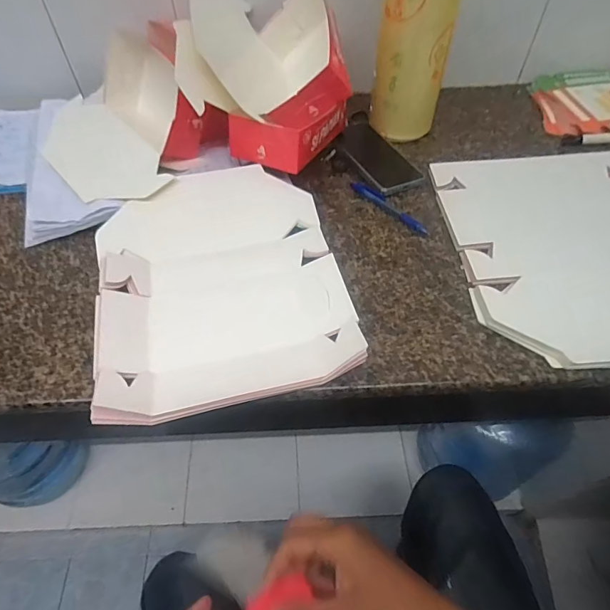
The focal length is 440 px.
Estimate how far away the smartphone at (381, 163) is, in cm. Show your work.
Edge pixels: (346, 126), (411, 188)
Actual span parallel to the image plane ≈ 13.8 cm
Span in the image = √((411 - 346)² + (188 - 126)²) = 90 px
Distance = focal length × actual span / span in the image = 440 × 13.8 / 90 = 67.5 cm
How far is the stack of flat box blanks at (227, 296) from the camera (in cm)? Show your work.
Edge pixels: (93, 341), (367, 343)
Actual span parallel to the image plane ≈ 32.6 cm
Span in the image = √((367 - 93)² + (343 - 341)²) = 274 px
Distance = focal length × actual span / span in the image = 440 × 32.6 / 274 = 52.4 cm
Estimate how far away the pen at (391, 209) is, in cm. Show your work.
Edge pixels: (351, 182), (428, 234)
Actual span parallel to the image plane ≈ 13.0 cm
Span in the image = √((428 - 351)² + (234 - 182)²) = 93 px
Distance = focal length × actual span / span in the image = 440 × 13.0 / 93 = 61.5 cm
